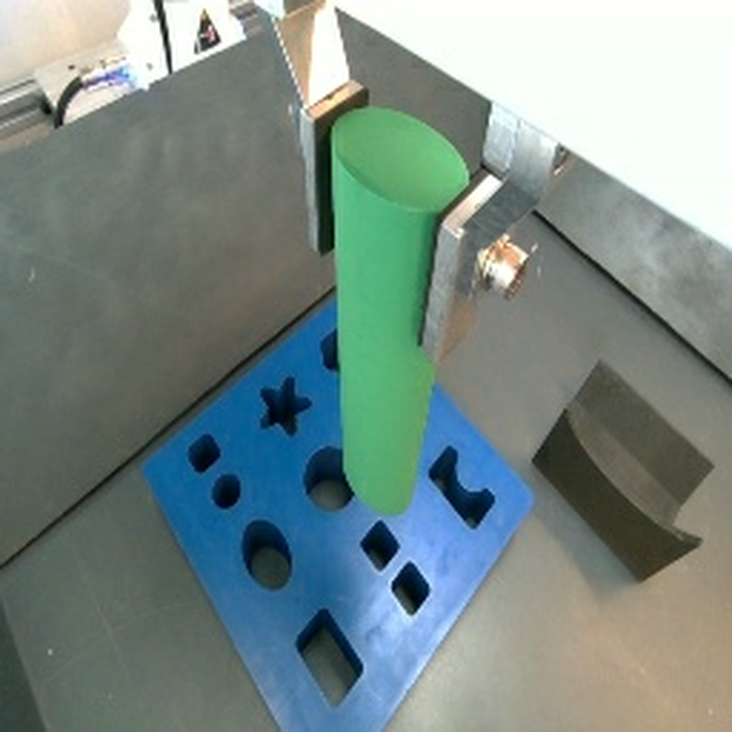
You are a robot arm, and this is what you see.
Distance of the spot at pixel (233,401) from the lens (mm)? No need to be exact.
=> 390 mm
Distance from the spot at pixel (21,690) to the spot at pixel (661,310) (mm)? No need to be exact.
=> 675 mm
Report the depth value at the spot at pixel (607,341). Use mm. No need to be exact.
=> 513 mm
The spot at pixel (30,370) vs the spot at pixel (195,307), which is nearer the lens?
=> the spot at pixel (30,370)
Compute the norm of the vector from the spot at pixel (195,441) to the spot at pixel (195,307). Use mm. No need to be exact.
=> 108 mm
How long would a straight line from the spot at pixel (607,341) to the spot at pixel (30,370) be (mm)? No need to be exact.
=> 575 mm
